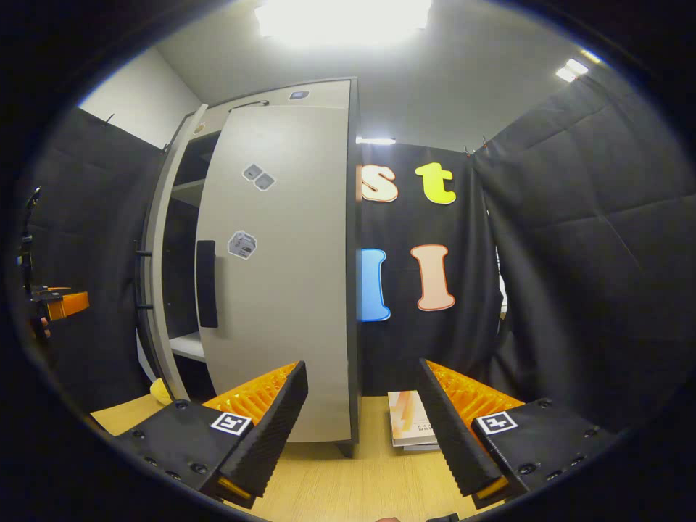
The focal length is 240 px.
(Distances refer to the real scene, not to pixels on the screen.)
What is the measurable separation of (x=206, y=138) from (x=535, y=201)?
108.8 cm

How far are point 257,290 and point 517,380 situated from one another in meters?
0.960

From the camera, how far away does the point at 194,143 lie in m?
0.463

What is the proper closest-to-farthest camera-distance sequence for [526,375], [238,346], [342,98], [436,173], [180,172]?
[238,346] < [342,98] < [180,172] < [526,375] < [436,173]

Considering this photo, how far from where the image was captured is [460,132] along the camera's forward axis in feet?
3.440

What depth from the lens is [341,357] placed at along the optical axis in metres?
0.347

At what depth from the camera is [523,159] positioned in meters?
0.641

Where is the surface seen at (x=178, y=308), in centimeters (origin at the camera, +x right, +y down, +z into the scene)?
(-49.5, 15.1, 52.5)

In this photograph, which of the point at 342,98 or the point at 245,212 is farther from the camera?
the point at 342,98

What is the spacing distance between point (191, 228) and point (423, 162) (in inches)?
41.66

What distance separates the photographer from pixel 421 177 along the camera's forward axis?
3.249 feet

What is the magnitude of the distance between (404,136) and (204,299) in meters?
1.280

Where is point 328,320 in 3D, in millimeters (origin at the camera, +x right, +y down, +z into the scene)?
(-32, 104, 348)

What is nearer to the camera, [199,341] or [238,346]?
[238,346]

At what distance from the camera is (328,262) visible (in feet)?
1.162

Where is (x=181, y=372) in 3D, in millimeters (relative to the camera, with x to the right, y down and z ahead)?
(-486, 354, 456)

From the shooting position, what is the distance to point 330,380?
34.1 centimetres

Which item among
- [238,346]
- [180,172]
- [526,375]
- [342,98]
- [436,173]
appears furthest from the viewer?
[436,173]

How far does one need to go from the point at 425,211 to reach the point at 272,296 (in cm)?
81.4

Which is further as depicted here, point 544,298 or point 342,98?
point 544,298

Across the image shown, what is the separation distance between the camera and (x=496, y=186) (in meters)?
0.836

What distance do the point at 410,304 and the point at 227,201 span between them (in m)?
0.752

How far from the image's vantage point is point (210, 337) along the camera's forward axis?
315 mm
